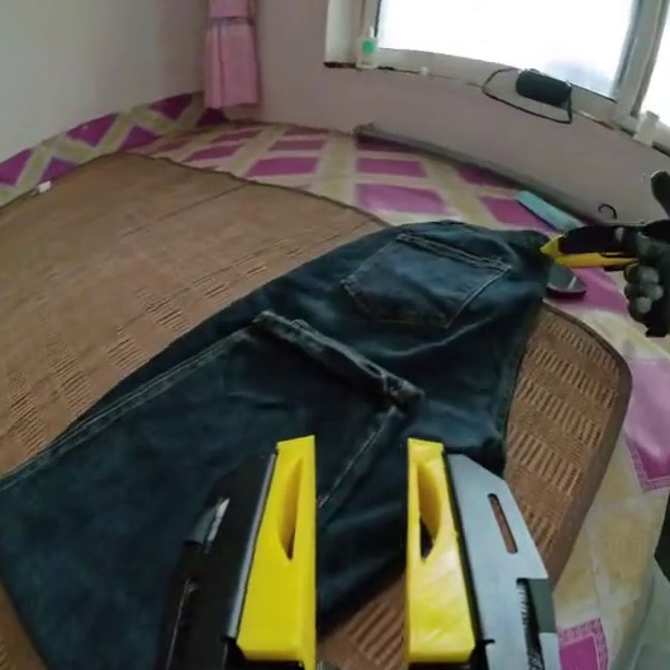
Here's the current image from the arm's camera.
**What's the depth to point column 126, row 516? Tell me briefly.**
Somewhere near 21.3 centimetres.

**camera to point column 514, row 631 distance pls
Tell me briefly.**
About 4.7 centimetres.

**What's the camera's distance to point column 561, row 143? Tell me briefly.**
85.6 centimetres from the camera.

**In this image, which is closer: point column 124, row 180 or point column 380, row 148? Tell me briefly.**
Point column 124, row 180 is in front.

